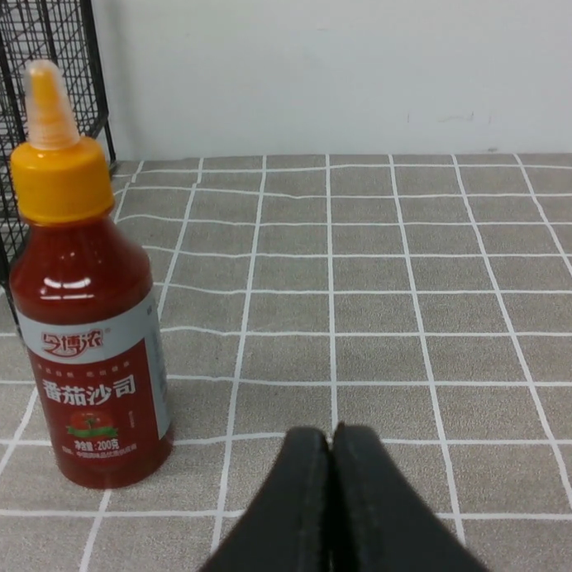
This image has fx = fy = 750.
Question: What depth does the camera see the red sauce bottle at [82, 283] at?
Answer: 27.3 centimetres

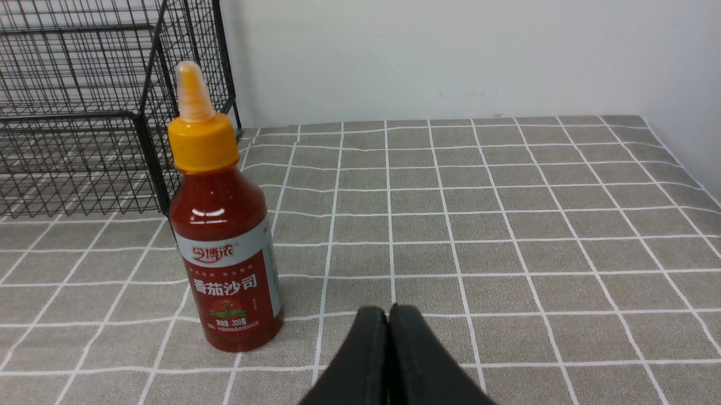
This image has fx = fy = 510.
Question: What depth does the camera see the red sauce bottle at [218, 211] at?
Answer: 27.3 centimetres

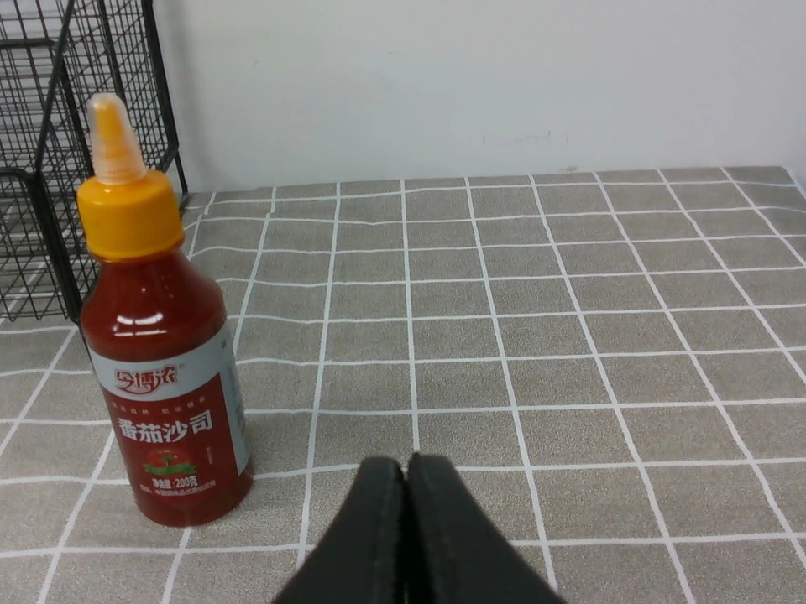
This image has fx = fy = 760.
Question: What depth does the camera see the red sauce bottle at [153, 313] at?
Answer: 27.3 centimetres

